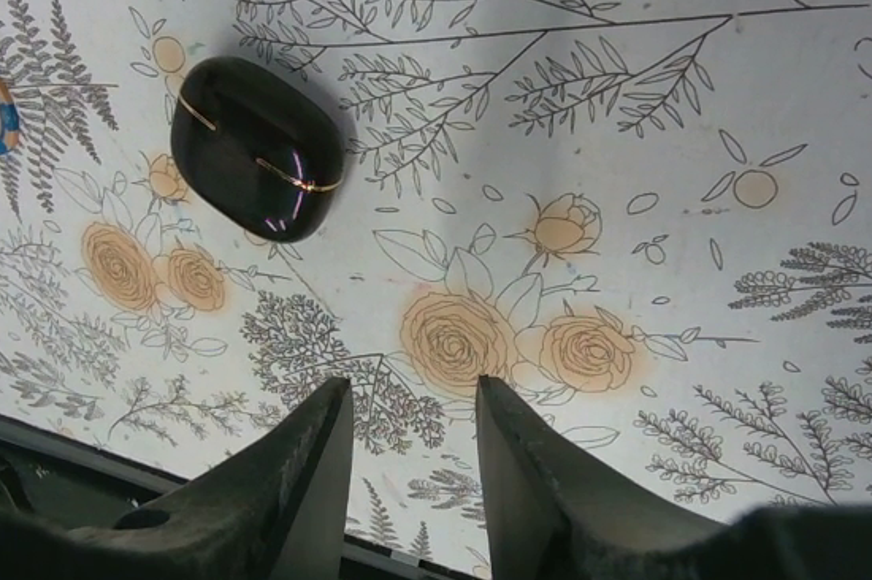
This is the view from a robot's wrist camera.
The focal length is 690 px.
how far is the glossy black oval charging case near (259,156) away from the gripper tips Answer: I'd put it at 0.082 metres.
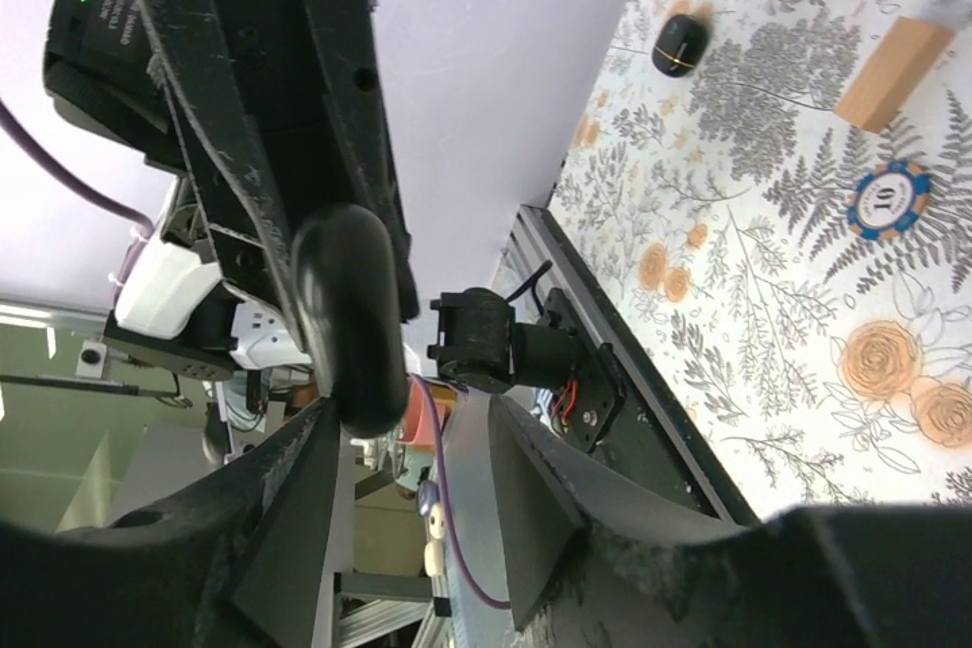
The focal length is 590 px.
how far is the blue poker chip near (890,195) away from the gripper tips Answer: I'd put it at 0.289 metres.
